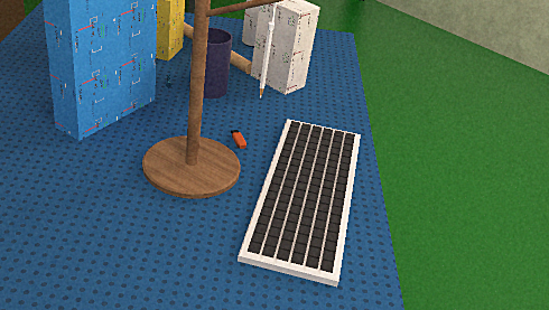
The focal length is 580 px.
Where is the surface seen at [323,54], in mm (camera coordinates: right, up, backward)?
(106, 222, -1307)

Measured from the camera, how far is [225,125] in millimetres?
1012

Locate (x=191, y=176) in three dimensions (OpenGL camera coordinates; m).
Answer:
(-0.124, -0.032, -0.858)

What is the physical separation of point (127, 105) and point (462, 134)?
6.858 ft

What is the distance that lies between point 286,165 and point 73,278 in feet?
1.22

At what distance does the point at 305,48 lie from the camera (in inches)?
43.53

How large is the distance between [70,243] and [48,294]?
8.8 centimetres

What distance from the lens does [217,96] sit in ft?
3.56

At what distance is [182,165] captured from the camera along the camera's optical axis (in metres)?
0.88

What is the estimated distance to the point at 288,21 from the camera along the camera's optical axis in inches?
41.81

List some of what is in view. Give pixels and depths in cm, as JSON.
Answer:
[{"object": "box", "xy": [100, 31], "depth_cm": 85.9}, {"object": "keyboard", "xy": [304, 204], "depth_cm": 84.3}]

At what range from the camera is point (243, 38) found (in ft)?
4.22

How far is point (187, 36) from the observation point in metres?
1.27

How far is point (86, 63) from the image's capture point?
0.86 meters

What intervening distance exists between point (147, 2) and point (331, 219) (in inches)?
17.81
